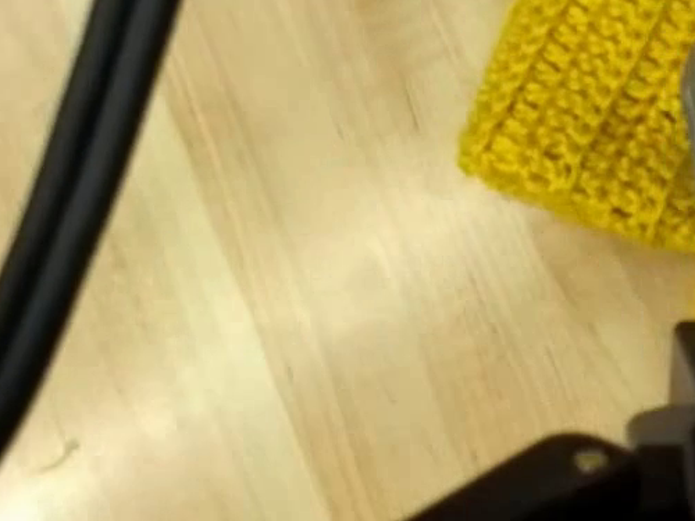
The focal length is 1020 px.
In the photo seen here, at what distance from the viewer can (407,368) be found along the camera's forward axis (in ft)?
1.184

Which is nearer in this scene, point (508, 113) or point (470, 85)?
point (508, 113)

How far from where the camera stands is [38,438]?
0.410m

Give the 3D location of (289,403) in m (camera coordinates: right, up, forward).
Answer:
(-0.020, -0.051, 0.376)

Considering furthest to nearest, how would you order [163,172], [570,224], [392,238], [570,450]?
[163,172] → [392,238] → [570,224] → [570,450]

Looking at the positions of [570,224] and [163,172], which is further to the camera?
[163,172]

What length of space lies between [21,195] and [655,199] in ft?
0.796

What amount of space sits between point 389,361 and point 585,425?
0.073 meters

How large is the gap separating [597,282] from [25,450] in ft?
0.734

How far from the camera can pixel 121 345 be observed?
399 mm

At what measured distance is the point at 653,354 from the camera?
331 mm

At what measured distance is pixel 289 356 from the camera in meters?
0.376

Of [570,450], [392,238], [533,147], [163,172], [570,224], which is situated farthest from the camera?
[163,172]

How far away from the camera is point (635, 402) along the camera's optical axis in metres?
0.333

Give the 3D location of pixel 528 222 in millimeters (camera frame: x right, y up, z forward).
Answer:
(62, 13, 347)

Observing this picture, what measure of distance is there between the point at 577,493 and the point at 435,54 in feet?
0.882

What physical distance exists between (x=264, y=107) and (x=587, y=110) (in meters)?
0.130

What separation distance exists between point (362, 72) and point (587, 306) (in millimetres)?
115

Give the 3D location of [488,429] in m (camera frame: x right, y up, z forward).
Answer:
(0.049, -0.059, 0.350)

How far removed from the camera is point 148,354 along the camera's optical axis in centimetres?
39.5

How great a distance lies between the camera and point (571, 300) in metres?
0.341

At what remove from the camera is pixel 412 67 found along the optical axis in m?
0.363

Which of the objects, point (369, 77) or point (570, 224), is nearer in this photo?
point (570, 224)
